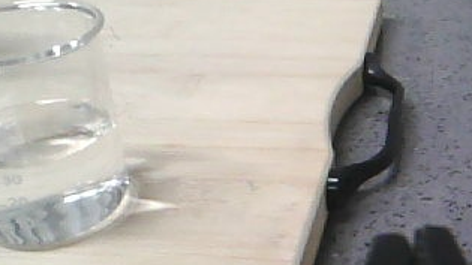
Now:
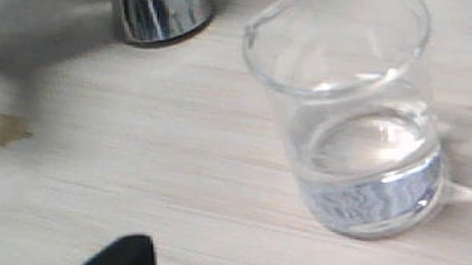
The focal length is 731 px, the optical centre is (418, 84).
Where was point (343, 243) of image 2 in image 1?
[18, 256]
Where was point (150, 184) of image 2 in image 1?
out of view
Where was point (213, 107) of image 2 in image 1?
out of view
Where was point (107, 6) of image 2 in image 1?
out of view
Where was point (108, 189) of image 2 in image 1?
out of view
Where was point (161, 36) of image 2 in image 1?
out of view
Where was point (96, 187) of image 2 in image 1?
out of view
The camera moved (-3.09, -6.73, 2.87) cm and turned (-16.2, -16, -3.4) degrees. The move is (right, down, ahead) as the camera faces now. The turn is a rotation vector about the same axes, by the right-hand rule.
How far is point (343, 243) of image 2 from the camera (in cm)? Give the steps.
Same point in image 1: (18, 256)
Lens distortion: small
Without the rotation = (18, 256) rotated by (16.2, 16, 3.4) degrees = (257, 23)
Disparity in y = 23 − 243 = -220 px
Pixels from centre = 23 − 84 = -61 px
Depth = (focal length × move down − pixels from centre × move ahead) / disparity = (731 × (-6.73) − (-61) × 2.87) / (-220) = (-4919.63 − (-175.07)) / (-220) = -4744.56 / (-220) = 21.6 cm
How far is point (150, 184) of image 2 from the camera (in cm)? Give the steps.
Same point in image 1: out of view, so can't triangulate
Depth ≈ 24.0 cm
